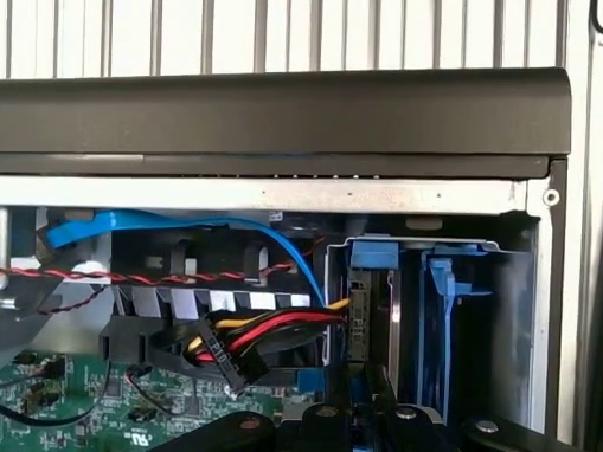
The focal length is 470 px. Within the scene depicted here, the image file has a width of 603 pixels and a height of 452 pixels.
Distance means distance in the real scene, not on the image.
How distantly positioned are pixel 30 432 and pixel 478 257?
1.120 ft

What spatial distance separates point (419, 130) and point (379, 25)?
0.702 feet

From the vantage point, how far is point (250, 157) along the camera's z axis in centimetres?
15.7

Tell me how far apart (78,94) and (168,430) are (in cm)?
24.2

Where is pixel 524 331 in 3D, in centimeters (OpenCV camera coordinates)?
(8.4, 4.0, 16.9)

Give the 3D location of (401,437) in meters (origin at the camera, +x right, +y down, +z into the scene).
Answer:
(0.020, 0.043, 0.092)

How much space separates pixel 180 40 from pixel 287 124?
24.0 cm

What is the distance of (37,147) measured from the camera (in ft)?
0.562

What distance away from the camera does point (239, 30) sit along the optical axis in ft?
1.136

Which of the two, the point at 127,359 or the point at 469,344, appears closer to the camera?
the point at 469,344

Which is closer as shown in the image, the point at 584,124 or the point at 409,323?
the point at 409,323

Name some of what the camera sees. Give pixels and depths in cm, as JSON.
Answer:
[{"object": "blue-railed silver-grey metal disk", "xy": [371, 318], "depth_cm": 16.7}]

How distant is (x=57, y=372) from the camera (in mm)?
330

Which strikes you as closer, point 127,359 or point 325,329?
point 325,329

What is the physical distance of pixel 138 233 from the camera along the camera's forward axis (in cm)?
23.9

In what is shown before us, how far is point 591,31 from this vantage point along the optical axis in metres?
0.302

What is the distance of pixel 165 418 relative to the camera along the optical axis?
32.1 centimetres

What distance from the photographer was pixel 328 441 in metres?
0.090
